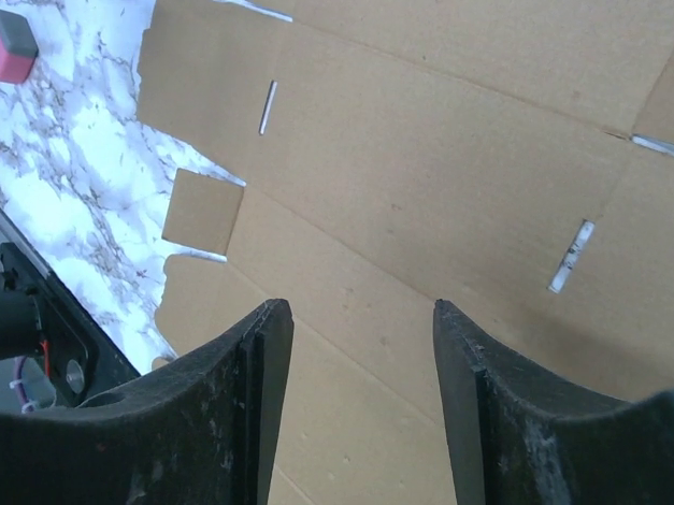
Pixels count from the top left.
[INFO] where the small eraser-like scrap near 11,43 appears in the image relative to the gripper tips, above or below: above
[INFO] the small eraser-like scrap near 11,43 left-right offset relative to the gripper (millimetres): left by 312
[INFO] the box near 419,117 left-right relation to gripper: right
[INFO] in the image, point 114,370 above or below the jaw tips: below
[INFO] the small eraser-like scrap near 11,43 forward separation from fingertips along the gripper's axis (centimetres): 31.5
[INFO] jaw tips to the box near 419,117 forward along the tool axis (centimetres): 9.6
